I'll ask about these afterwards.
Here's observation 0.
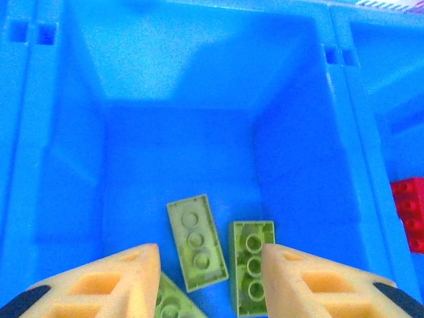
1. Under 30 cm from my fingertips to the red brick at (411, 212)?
Yes
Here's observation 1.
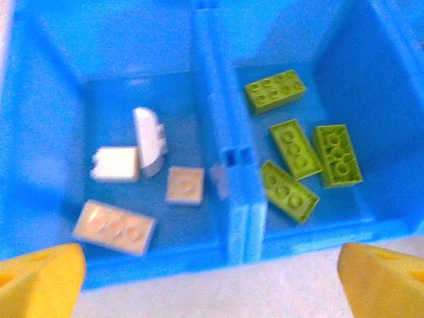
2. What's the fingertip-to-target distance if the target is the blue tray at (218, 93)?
Approximately 12.1 cm
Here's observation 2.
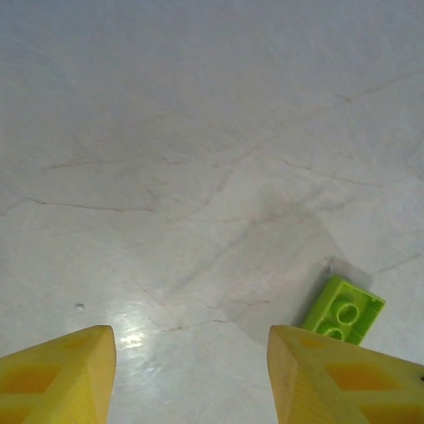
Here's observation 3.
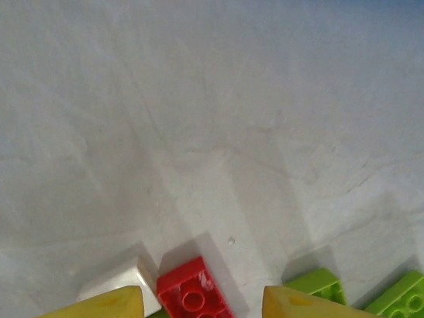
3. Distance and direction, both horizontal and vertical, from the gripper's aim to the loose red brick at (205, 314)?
Right 0.2 cm, then down 7.7 cm
